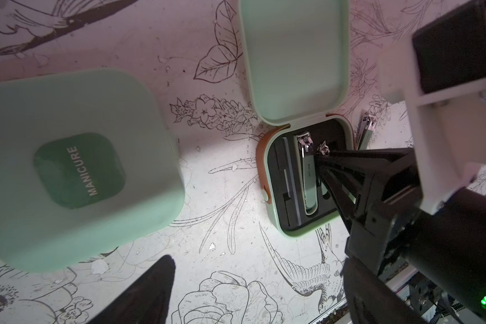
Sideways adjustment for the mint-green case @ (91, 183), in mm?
left by 107

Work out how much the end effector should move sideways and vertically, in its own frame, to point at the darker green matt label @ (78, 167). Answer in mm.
left by 112, up by 32

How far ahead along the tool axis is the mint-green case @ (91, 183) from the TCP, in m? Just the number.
0.039

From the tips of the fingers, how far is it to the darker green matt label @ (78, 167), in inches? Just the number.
4.9

